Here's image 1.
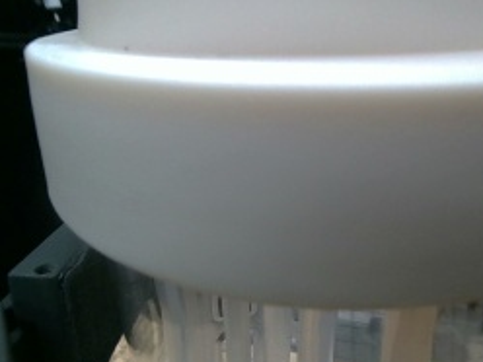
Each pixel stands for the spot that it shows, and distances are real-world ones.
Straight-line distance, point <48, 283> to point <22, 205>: 1.3 m.
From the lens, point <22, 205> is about 1.3 m away.
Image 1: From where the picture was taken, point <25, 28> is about 1.2 m away.
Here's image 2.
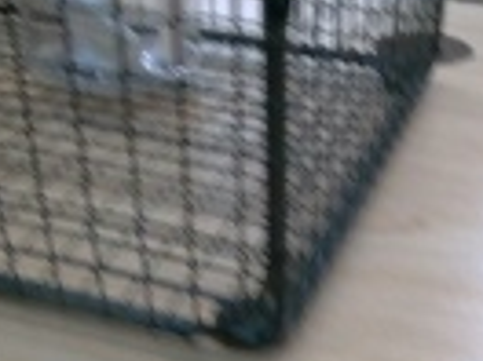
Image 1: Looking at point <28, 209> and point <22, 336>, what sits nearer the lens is point <22, 336>.
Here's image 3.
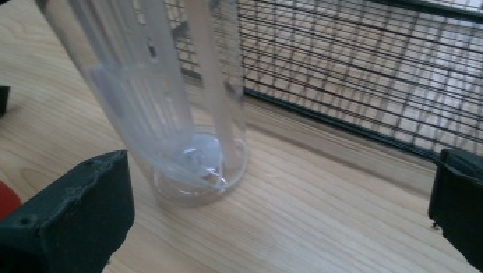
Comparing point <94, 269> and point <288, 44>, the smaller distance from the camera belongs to point <94, 269>.
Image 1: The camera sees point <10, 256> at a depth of 1.2 m.
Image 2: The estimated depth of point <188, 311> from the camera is 0.2 m.
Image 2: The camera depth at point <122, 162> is 0.3 m.
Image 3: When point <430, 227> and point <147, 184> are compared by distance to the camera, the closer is point <430, 227>.
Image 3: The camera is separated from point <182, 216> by 0.2 m.
